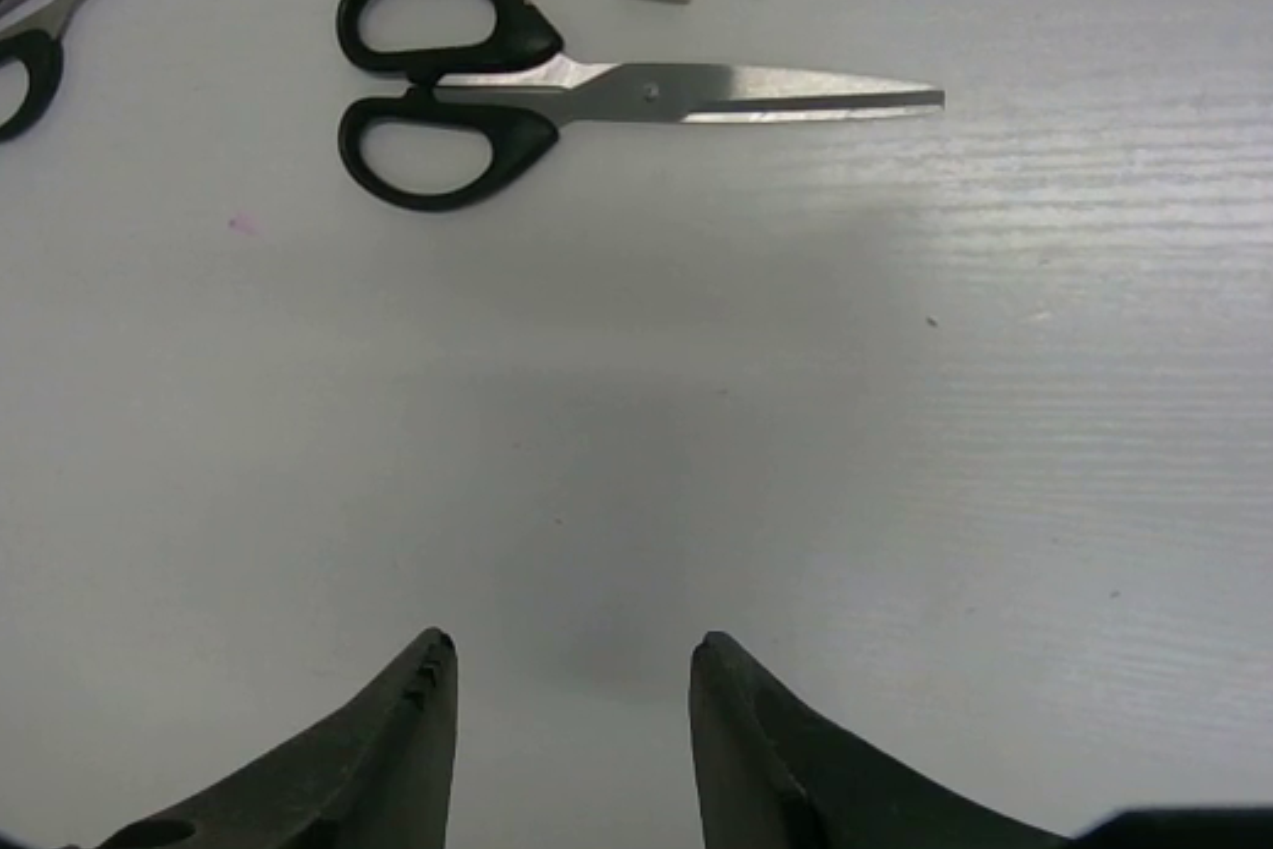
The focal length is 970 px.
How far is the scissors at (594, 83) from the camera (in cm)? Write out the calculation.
Real size ≈ 13.0 cm
Endpoints: (412, 83), (921, 83)
Apparent size = 921 − 412 = 509 px
Distance = focal length × real size ÷ apparent size = 970 × 13.0 ÷ 509 = 24.8 cm
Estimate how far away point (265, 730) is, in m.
0.332
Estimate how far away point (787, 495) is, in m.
0.264
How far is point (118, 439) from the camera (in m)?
0.317
